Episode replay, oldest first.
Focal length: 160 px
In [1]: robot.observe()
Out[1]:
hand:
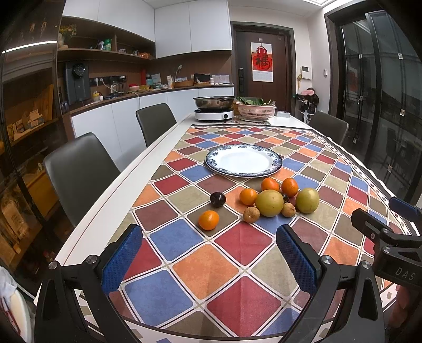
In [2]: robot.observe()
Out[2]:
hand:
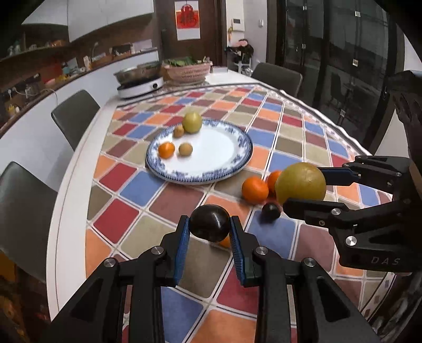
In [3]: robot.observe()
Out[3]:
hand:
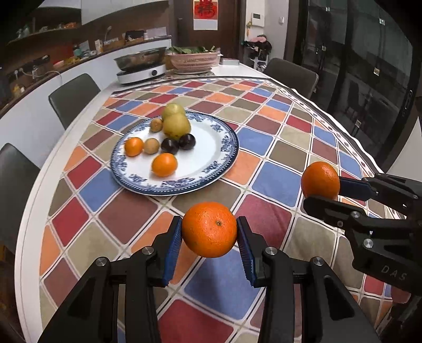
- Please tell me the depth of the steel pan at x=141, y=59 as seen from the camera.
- Its depth is about 0.502 m.
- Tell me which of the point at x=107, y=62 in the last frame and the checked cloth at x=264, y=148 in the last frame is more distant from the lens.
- The farther one is the point at x=107, y=62 in the last frame.
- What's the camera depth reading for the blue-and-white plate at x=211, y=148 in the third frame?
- Looks like 0.263 m.
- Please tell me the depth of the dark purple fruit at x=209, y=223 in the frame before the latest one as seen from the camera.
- Estimated at 0.106 m.
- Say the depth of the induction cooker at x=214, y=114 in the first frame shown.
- 0.875 m or so.
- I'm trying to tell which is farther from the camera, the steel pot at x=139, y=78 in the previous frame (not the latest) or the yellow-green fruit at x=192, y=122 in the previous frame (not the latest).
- Probably the steel pot.
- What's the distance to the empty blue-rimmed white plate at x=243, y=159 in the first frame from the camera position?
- About 0.461 m.
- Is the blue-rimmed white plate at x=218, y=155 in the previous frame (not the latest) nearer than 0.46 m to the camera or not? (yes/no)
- yes
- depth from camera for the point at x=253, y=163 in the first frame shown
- Around 0.440 m.
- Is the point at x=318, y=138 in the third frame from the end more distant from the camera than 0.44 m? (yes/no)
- yes
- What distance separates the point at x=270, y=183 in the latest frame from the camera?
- It's about 0.221 m away.
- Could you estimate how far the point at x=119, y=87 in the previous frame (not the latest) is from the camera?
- It's roughly 0.638 m from the lens.
